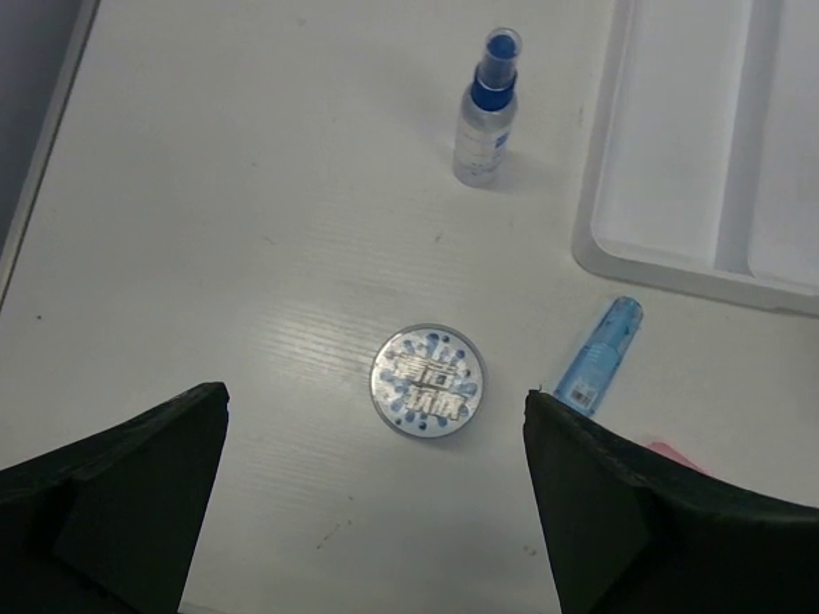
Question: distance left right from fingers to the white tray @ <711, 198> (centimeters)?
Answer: right by 21.9 cm

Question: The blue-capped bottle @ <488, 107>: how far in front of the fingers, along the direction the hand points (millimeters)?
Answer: about 196 mm

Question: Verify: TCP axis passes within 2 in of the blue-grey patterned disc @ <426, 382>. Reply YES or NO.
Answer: NO

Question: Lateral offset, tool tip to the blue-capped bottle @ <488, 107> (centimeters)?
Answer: right by 5.4 cm

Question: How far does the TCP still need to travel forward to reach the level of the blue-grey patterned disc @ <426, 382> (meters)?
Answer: about 0.086 m

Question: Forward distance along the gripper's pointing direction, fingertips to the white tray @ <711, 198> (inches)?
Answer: about 8.9 in

